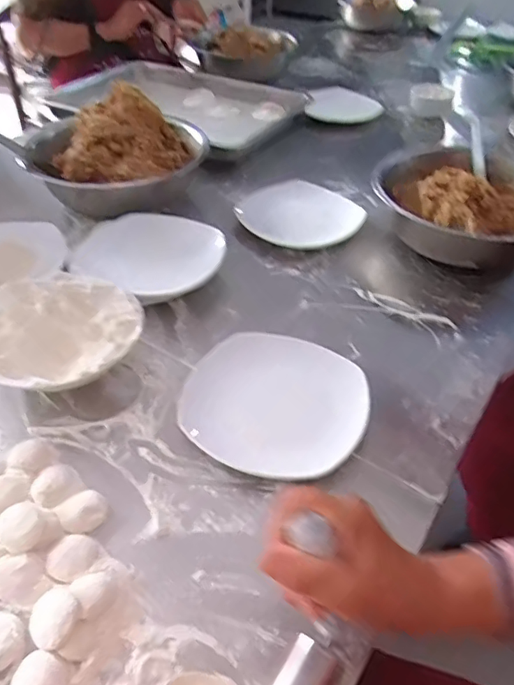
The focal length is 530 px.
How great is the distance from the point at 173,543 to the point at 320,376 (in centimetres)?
22.6

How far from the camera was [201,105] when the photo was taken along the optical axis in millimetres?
1207

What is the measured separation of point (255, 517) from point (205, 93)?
1048 mm

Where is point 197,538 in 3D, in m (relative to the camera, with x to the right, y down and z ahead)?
(-0.049, 0.164, 0.441)

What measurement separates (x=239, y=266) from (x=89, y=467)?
0.375 metres

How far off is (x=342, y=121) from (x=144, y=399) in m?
0.830

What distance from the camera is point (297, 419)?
51.2 centimetres

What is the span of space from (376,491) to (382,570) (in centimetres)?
15.7

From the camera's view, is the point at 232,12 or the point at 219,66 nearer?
the point at 219,66

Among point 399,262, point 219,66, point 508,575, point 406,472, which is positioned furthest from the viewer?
point 219,66

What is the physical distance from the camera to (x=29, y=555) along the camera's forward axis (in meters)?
0.417

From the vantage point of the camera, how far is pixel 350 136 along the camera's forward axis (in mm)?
1091

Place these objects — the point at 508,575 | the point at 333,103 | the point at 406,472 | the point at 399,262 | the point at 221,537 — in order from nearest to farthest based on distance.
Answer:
the point at 508,575
the point at 221,537
the point at 406,472
the point at 399,262
the point at 333,103

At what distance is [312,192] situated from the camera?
87.0cm

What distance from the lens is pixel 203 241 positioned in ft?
2.268

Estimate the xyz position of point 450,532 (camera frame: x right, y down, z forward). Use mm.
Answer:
(420, 412, 1142)

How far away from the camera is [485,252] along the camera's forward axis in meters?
0.681

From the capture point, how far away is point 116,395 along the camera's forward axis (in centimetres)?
55.4

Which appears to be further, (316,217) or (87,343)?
(316,217)

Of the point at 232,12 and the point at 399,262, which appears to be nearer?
the point at 399,262

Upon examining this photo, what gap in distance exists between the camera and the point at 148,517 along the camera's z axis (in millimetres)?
452

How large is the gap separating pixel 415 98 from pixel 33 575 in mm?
1165

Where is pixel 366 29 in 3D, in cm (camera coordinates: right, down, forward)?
(35.2, -100.3, 168.8)
